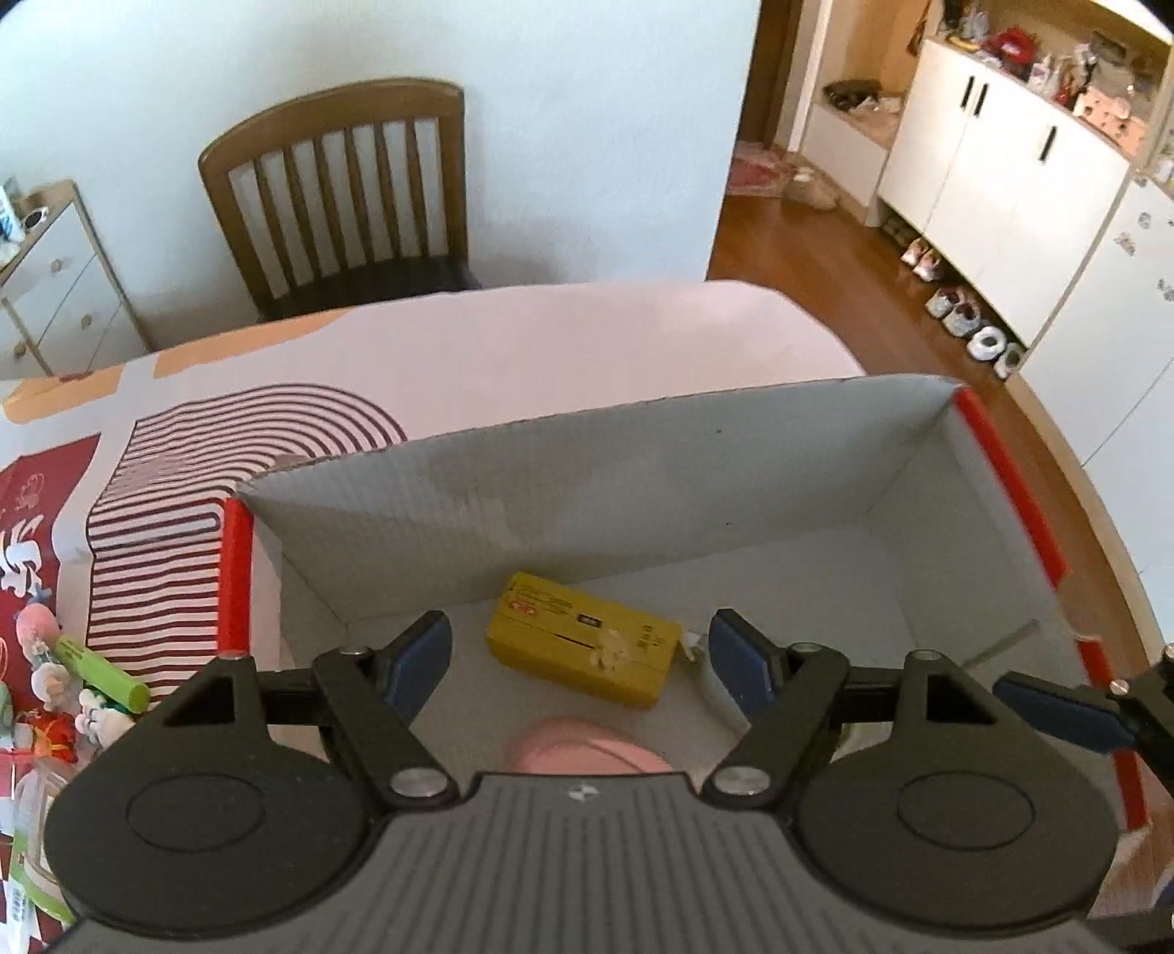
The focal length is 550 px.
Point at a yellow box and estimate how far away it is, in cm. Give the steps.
Pixel: (580, 641)
Edge pixels: (495, 612), (668, 670)
Apparent size = √((668 − 495)² + (670 − 612)²) = 182 px
Real size ≈ 7.1 cm
Depth = focal length × real size / apparent size = 550 × 7.1 / 182 = 21.5 cm
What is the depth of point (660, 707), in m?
0.221
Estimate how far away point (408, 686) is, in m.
0.104
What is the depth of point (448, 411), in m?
0.302
